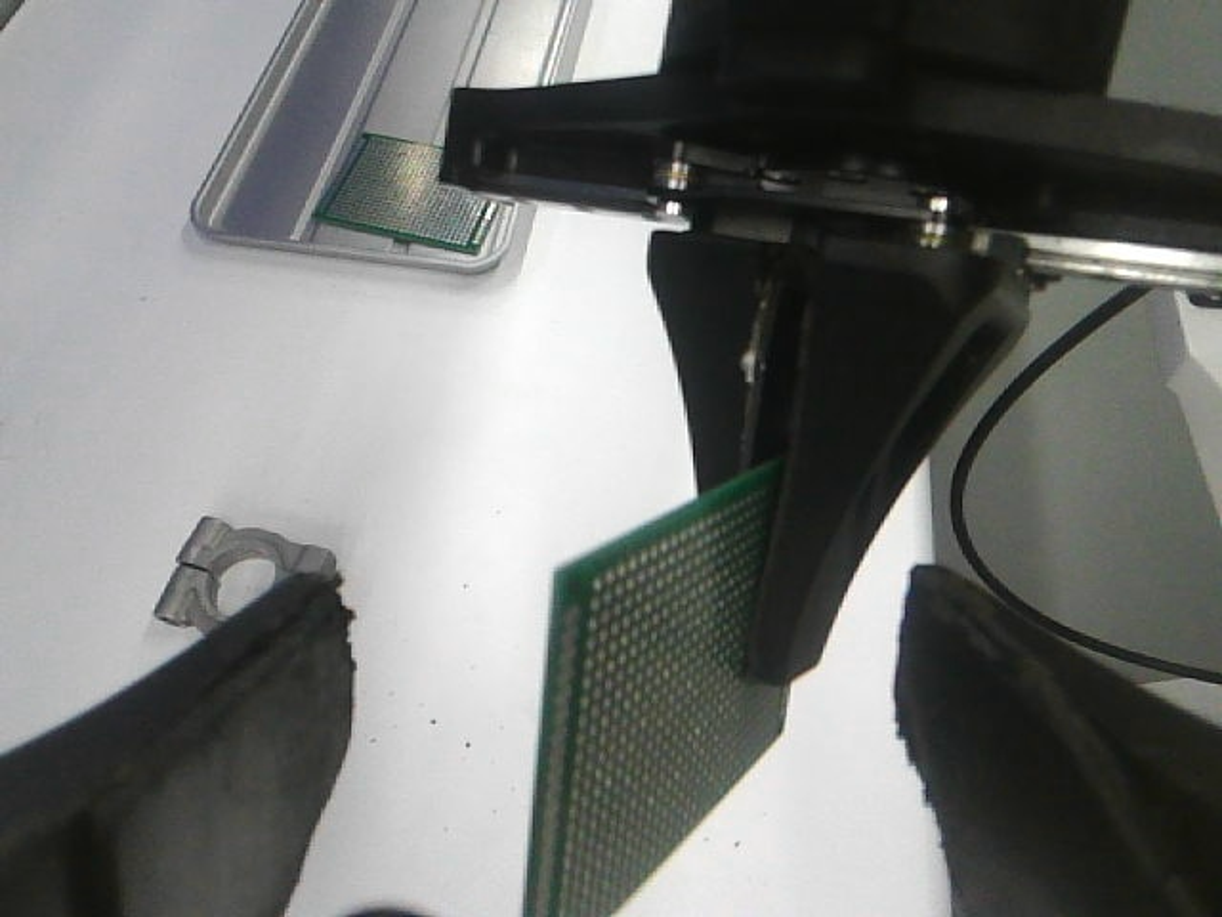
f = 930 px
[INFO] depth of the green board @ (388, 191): 44.0 cm
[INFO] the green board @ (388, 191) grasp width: 7.6 cm
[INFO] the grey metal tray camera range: 48.9 cm
